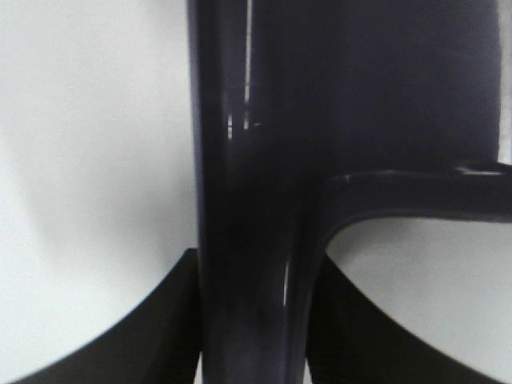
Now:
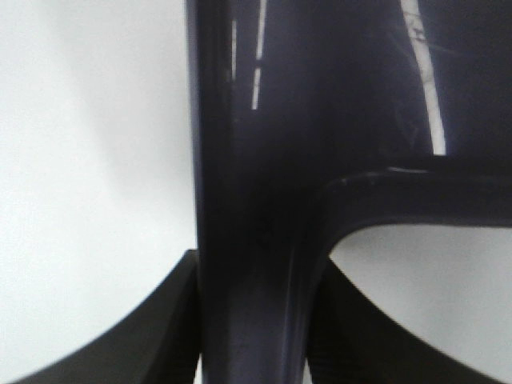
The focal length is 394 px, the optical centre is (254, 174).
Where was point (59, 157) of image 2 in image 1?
out of view
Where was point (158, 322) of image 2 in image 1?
on the gripper
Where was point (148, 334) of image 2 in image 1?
on the gripper
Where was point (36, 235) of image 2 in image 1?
out of view
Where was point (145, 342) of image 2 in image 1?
on the gripper
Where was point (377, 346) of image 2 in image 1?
on the gripper
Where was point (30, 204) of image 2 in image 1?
out of view
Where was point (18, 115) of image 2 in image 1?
out of view
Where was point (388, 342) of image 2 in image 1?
on the gripper
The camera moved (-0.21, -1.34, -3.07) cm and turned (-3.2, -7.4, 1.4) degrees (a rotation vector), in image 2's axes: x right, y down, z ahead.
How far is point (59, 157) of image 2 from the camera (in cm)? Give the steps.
In image 1: out of view, so can't triangulate
Estimated depth ≈ 16.2 cm
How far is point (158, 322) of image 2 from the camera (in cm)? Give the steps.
In image 1: it moves with the camera, so can't triangulate
Estimated depth ≈ 7.8 cm
